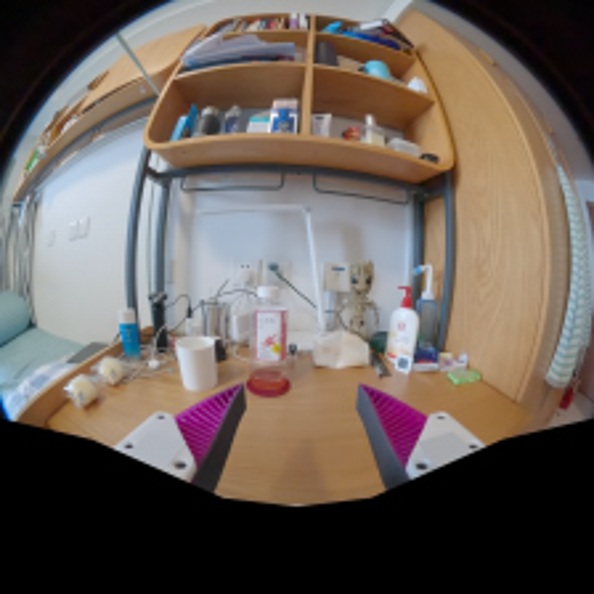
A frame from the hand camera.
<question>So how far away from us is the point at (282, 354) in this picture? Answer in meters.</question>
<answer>0.405 meters.</answer>
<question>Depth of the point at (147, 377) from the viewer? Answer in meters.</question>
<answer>0.383 meters.</answer>
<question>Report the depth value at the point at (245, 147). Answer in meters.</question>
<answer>0.438 meters.</answer>
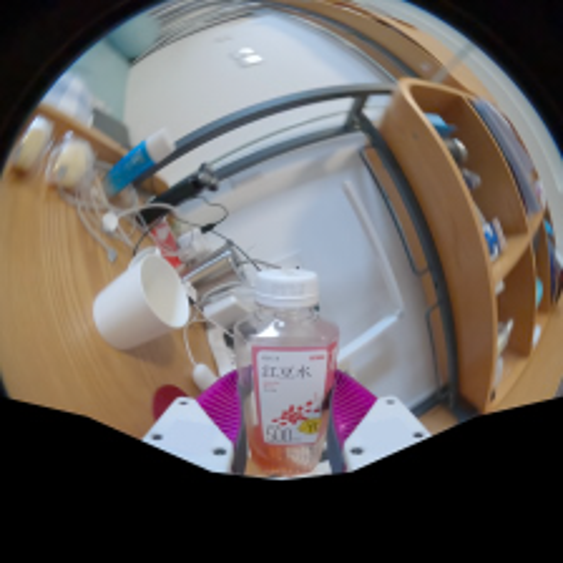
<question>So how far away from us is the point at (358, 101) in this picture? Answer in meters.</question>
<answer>0.314 meters.</answer>
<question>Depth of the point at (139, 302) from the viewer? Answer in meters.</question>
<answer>0.149 meters.</answer>
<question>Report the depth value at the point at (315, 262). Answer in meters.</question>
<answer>0.498 meters.</answer>
